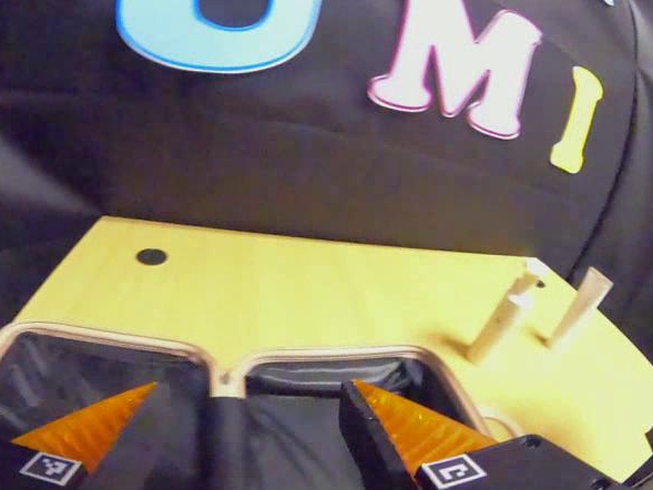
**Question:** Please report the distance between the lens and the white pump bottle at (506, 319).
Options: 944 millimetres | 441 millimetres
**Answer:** 441 millimetres

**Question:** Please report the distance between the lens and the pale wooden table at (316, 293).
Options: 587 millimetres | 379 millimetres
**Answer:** 587 millimetres

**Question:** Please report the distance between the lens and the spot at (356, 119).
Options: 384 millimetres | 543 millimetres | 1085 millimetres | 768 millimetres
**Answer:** 543 millimetres

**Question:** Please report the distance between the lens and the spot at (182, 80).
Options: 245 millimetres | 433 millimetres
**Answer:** 433 millimetres

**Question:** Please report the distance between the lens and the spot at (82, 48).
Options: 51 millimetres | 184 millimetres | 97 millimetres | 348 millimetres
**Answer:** 348 millimetres

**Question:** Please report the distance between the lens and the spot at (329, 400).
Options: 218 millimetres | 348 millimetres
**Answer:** 348 millimetres

